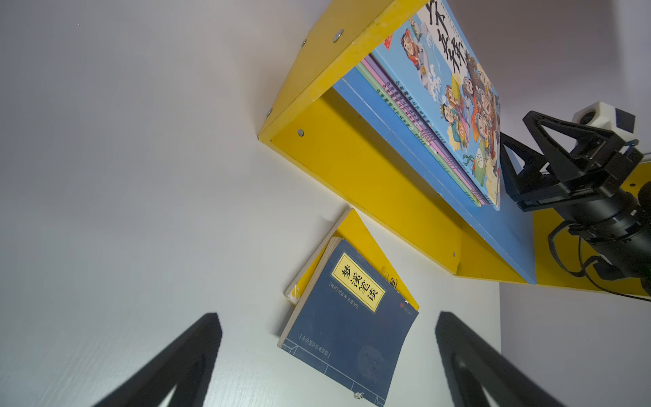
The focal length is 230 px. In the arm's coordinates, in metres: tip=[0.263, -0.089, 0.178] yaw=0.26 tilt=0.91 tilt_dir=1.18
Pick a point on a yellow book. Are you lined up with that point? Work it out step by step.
Yellow book: at (349, 228)
Spot straight below the gripper: (221, 280)
Offset right in the image ≈ 0.163 m
Offset up in the image ≈ 0.056 m
Image right, in the arm's axes = (cos(yaw), sin(yaw)) = (cos(0.26), sin(0.26)) = (0.966, 0.257)
Image up, in the arm's axes = (-sin(yaw), cos(yaw)) = (-0.257, 0.966)
Move = offset right * image right + offset up * image up = 0.163 * (0.966, 0.257) + 0.056 * (-0.257, 0.966) = (0.143, 0.096) m
Target = tip + move = (0.263, -0.089) + (0.143, 0.096) = (0.406, 0.007) m
Length of the move = sqrt(0.143^2 + 0.096^2) = 0.172 m
Lined up (within 0.02 m)? 0.172 >= 0.02, so no
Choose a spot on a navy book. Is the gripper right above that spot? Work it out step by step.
Navy book: at (351, 320)
Spot straight below the gripper: (221, 280)
Offset right in the image ≈ 0.155 m
Offset up in the image ≈ -0.055 m
Image right, in the arm's axes = (cos(yaw), sin(yaw)) = (cos(0.26), sin(0.26)) = (0.966, 0.257)
Image up, in the arm's axes = (-sin(yaw), cos(yaw)) = (-0.257, 0.966)
Move = offset right * image right + offset up * image up = 0.155 * (0.966, 0.257) + (-0.055) * (-0.257, 0.966) = (0.164, -0.013) m
Target = tip + move = (0.263, -0.089) + (0.164, -0.013) = (0.427, -0.102) m
Length of the move = sqrt(0.164^2 + (-0.013)^2) = 0.165 m
Lined up (within 0.02 m)? 0.165 >= 0.02, so no
